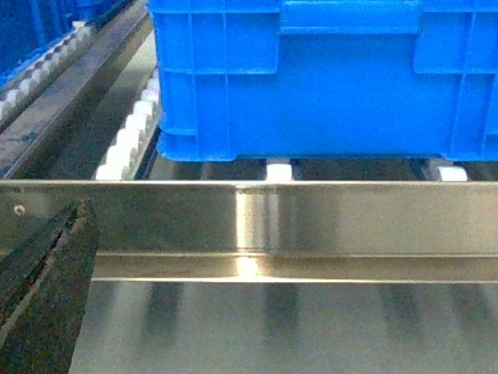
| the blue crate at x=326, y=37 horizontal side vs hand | right |
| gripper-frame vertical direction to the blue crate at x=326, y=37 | down |
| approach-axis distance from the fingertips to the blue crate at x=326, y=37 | 31 cm |
